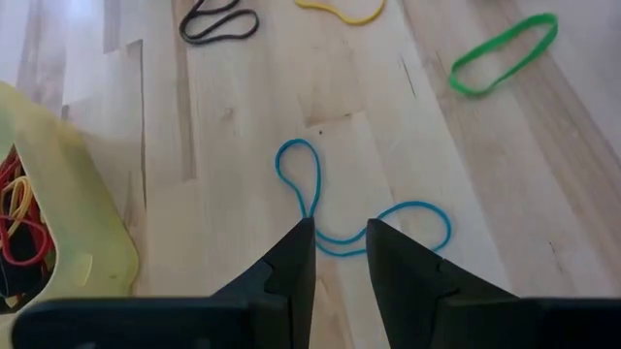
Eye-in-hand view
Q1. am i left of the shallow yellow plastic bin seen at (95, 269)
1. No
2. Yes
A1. 1.

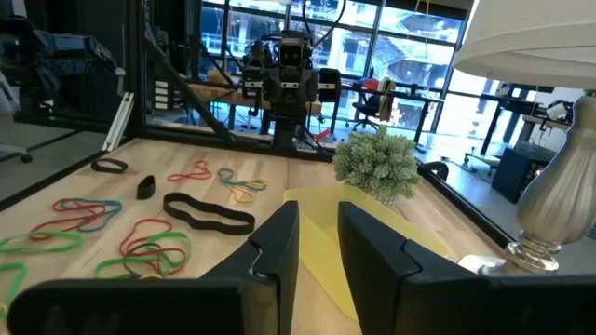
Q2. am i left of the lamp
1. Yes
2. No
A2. 1.

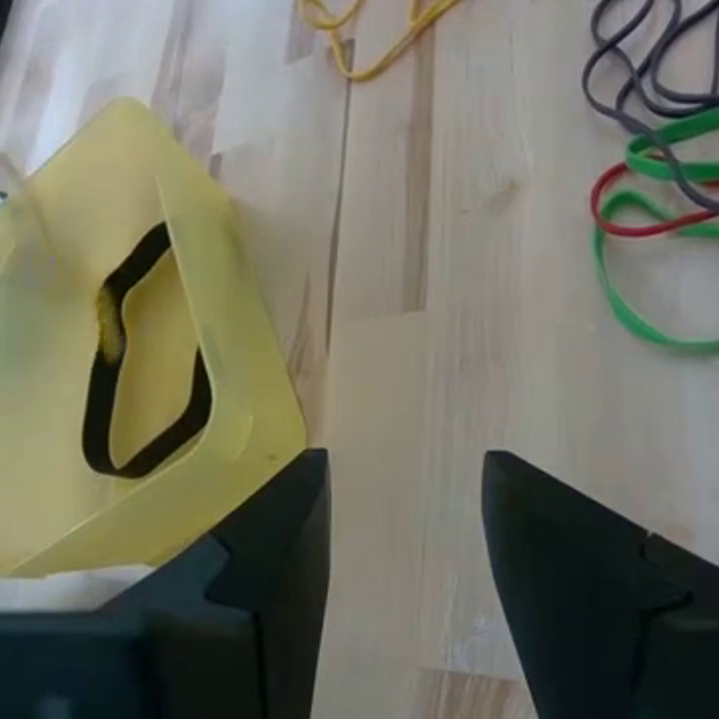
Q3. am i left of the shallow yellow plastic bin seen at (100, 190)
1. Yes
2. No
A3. 2.

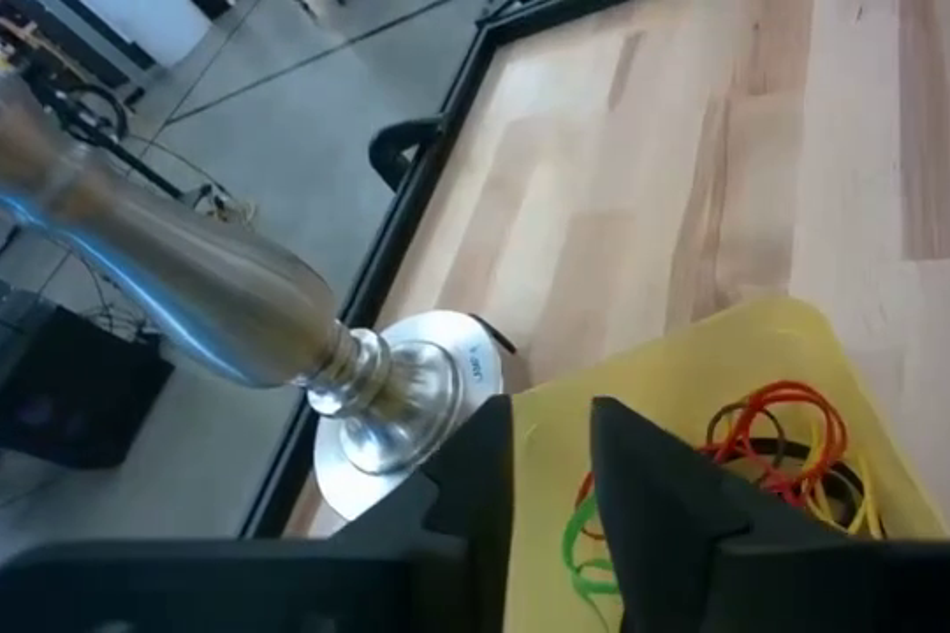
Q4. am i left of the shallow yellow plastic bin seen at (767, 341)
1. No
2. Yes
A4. 2.

